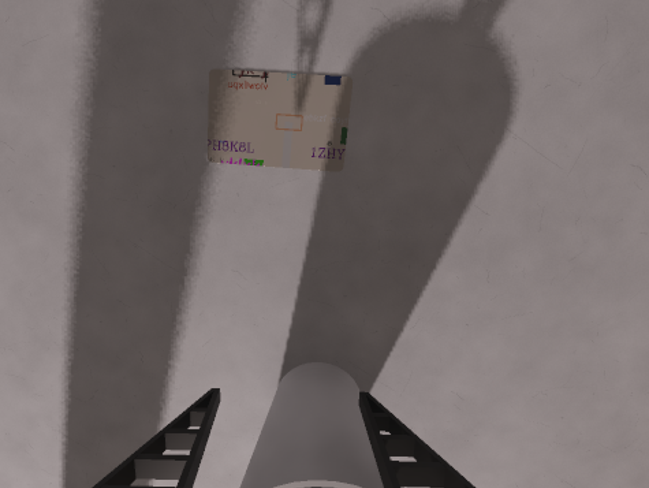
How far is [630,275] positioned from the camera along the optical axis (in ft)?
0.733

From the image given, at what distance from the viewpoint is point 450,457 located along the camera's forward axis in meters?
0.242

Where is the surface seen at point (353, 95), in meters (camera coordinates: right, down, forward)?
(0.014, -0.087, 0.194)

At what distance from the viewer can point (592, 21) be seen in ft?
0.643

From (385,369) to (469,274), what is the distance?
3.39 inches

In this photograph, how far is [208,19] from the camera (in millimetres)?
181

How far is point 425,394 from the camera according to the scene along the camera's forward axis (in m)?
0.232

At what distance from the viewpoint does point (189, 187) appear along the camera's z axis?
0.197m

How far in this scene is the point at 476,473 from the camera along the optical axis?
0.805 feet

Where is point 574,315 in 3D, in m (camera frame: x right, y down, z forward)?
(0.158, 0.048, 0.226)

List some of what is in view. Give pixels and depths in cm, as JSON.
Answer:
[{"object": "cup", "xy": [313, 454], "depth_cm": 13.1}, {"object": "card", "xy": [278, 119], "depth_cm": 19.3}]

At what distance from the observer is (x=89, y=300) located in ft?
0.674
